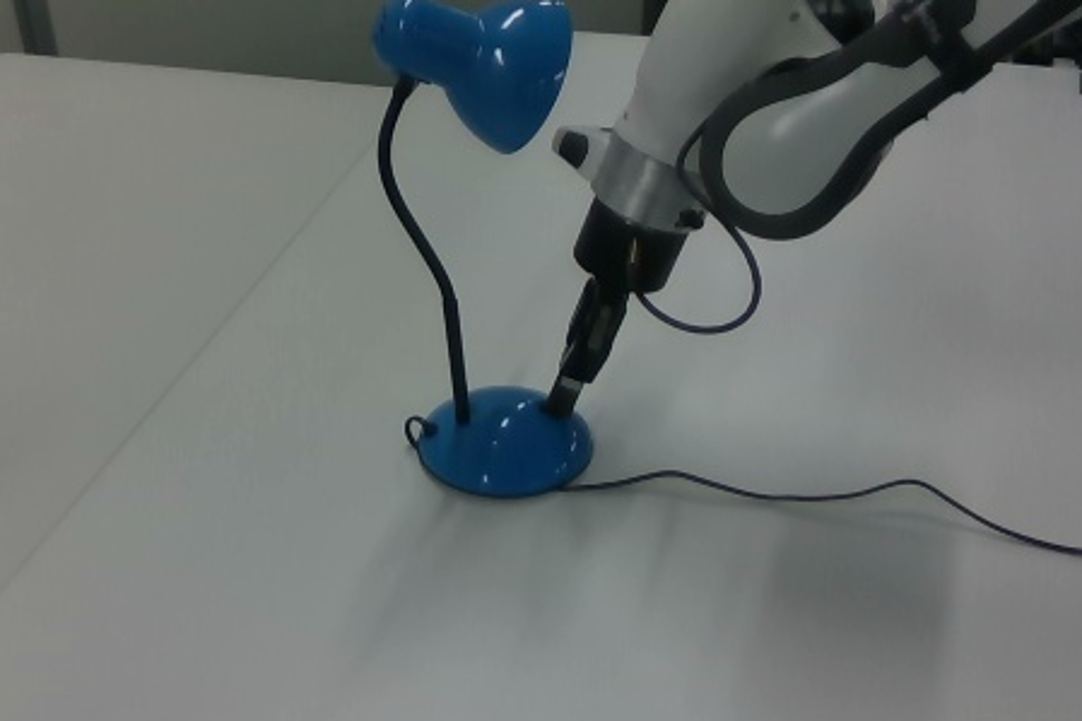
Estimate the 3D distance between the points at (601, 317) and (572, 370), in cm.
5.4
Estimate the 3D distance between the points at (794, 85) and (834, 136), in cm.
4.0
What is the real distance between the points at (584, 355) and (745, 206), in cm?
20.1
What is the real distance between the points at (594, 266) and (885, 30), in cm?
27.8
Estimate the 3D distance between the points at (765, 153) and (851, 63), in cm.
7.0
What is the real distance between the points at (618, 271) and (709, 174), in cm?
14.5
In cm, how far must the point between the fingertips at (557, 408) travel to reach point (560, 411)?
1.4
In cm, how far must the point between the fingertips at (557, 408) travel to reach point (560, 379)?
3.0
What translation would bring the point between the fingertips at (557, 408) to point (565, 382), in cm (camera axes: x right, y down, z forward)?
0.2, -2.0, -2.8
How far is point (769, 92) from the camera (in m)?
0.893
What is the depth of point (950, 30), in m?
0.843
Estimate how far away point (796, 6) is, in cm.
96.5
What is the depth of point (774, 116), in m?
0.887
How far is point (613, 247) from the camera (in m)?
1.056
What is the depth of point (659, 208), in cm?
102.7
